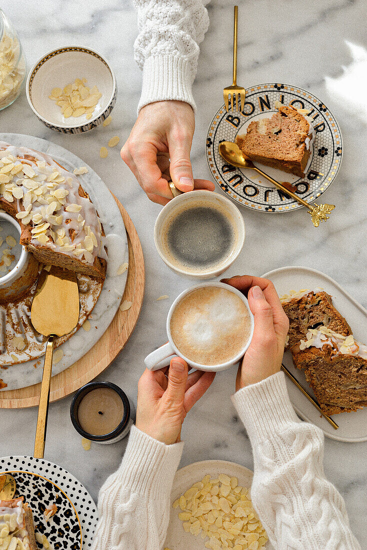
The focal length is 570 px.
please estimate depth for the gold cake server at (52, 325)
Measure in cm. 66.7cm or so.
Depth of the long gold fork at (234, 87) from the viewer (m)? 0.716m, roughly.
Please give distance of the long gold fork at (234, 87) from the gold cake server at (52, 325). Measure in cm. ~37.1cm
